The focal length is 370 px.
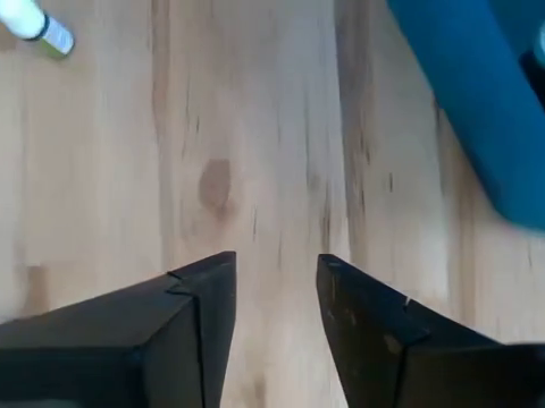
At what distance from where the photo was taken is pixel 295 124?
18.8 centimetres

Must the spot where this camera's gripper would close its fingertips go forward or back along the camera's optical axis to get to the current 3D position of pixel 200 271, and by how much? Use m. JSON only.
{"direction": "back", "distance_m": 0.021}

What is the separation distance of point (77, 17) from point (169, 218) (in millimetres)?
130

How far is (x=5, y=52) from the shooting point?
8.08 inches

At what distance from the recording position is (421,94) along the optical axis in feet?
0.605

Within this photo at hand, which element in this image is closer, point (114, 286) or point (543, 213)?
point (543, 213)

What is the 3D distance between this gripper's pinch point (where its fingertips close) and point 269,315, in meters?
0.083

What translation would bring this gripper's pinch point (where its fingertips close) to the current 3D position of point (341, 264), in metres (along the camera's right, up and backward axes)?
(0.015, 0.003, 0.013)

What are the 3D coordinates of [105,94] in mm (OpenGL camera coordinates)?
(-94, 61, -198)

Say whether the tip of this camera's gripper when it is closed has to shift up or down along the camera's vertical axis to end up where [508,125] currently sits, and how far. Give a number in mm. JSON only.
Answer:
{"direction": "up", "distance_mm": 47}

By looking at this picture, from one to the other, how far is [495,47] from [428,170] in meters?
0.069

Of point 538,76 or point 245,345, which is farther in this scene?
point 245,345

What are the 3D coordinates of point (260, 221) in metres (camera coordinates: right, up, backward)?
(-0.006, -0.009, -0.187)

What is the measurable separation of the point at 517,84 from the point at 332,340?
99 mm

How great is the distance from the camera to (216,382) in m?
0.073

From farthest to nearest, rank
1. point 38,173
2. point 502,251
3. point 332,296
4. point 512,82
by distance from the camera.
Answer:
point 38,173 > point 502,251 > point 512,82 > point 332,296

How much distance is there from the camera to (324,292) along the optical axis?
97 millimetres

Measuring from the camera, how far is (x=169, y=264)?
189mm

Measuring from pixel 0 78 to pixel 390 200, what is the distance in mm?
231

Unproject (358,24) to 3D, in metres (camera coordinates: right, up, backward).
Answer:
(0.043, 0.091, -0.189)

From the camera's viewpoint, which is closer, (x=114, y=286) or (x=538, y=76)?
(x=538, y=76)

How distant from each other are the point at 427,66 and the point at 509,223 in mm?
83

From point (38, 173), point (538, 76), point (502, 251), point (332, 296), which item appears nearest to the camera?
point (332, 296)

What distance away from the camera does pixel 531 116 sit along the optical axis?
0.397 feet

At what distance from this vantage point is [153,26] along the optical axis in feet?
0.651

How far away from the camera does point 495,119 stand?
0.464 ft
